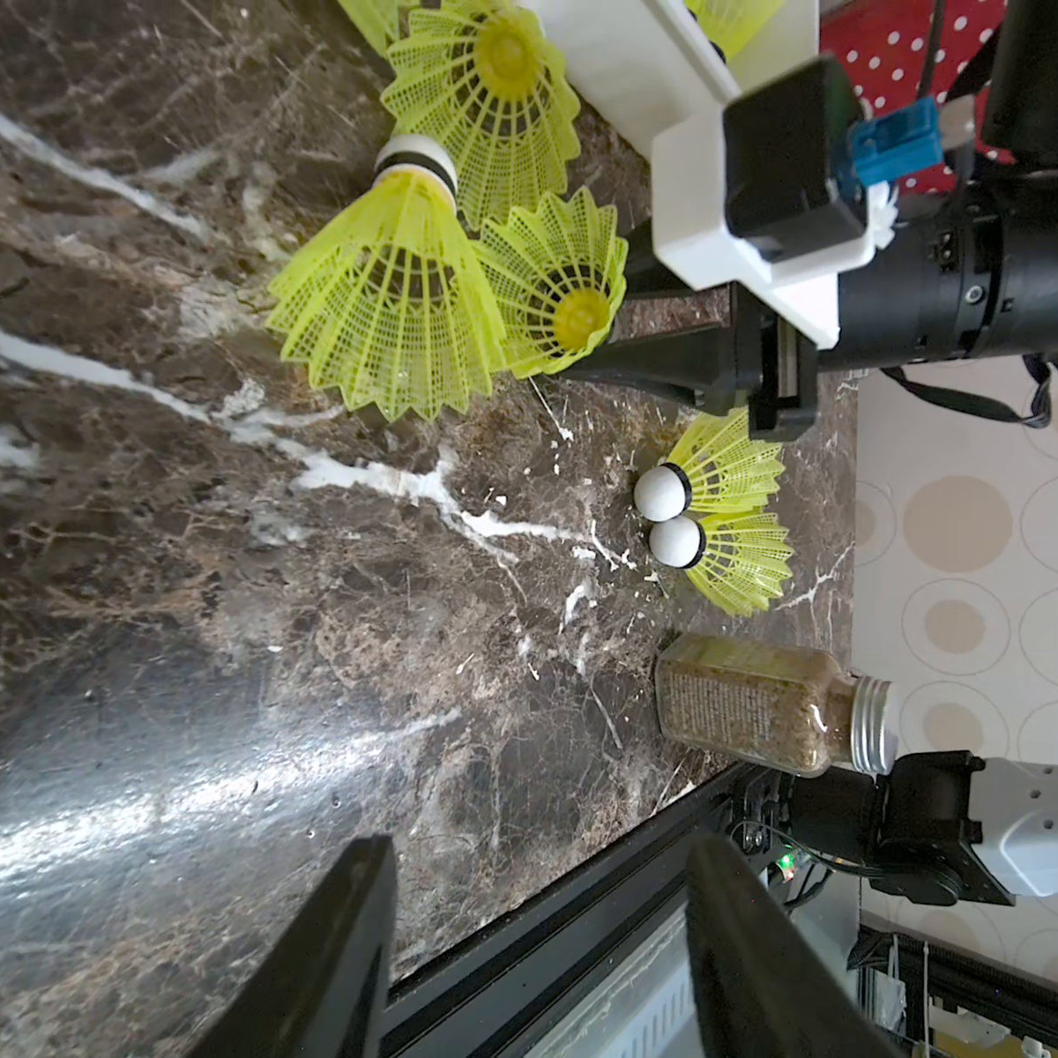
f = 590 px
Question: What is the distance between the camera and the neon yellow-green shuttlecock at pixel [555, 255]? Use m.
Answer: 0.205 m.

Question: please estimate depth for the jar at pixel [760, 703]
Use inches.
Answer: Roughly 11.8 in.

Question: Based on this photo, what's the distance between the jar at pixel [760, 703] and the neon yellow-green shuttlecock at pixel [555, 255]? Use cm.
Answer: The distance is about 22.2 cm.

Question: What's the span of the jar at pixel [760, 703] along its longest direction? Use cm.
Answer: I'd guess 11.1 cm.

